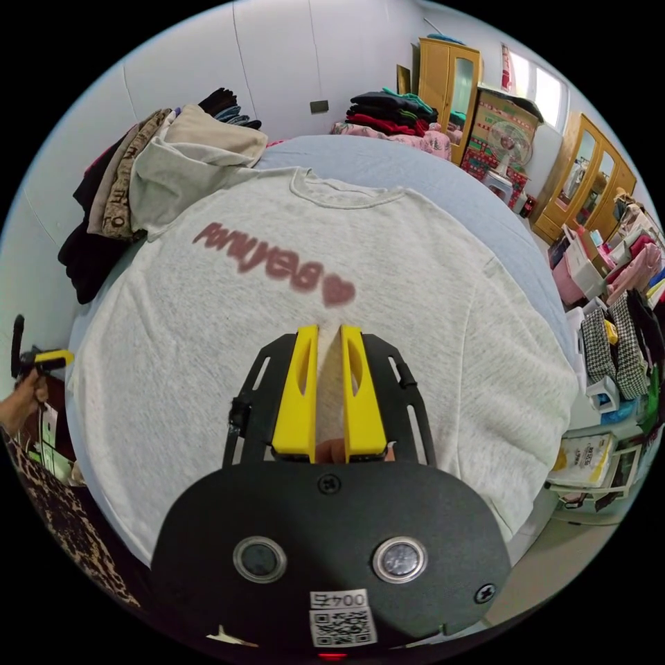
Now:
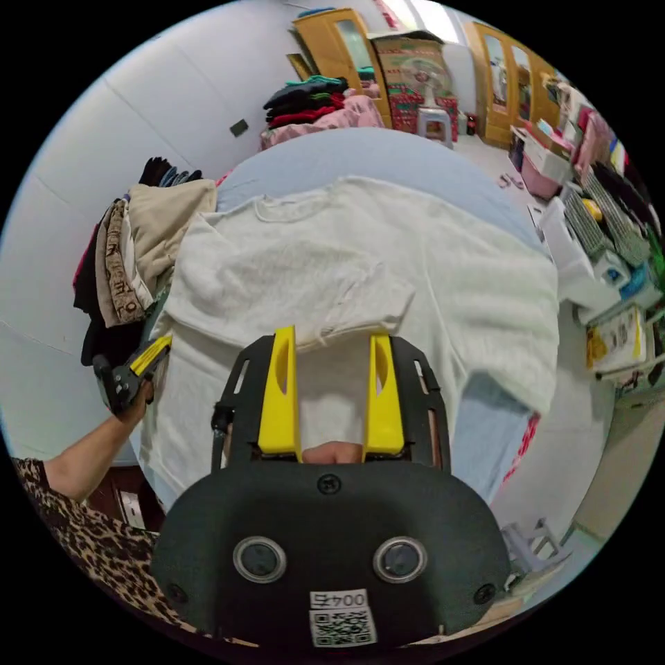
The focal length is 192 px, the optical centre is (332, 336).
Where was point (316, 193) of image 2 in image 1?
[365, 191]
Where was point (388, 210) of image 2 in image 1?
[441, 244]
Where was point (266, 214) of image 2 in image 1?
[301, 187]
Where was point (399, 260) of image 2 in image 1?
[434, 308]
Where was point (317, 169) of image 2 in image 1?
[377, 170]
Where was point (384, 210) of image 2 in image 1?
[435, 242]
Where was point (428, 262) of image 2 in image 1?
[468, 327]
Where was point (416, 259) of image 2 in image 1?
[455, 316]
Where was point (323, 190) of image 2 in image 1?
[374, 191]
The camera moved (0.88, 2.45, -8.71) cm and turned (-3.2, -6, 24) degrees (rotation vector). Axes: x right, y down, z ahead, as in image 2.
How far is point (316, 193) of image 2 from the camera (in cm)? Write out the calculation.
Match in image 1: (365, 191)
Lens distortion: too large to triangulate
Depth ≈ 39.1 cm
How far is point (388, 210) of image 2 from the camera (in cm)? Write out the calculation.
Match in image 1: (441, 244)
Lens distortion: too large to triangulate
Depth ≈ 30.5 cm
